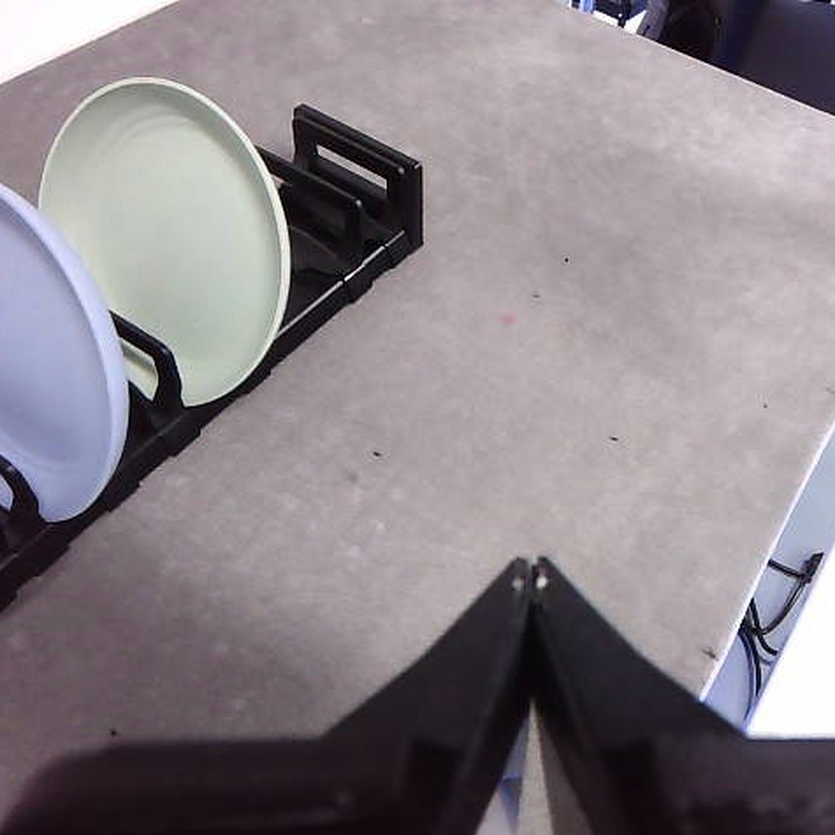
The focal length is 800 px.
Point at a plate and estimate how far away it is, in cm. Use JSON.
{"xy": [159, 192], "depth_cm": 49.4}
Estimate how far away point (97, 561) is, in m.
0.472
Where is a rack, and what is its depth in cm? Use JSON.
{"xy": [354, 227], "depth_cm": 58.9}
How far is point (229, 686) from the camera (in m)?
0.435
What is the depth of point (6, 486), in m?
0.459
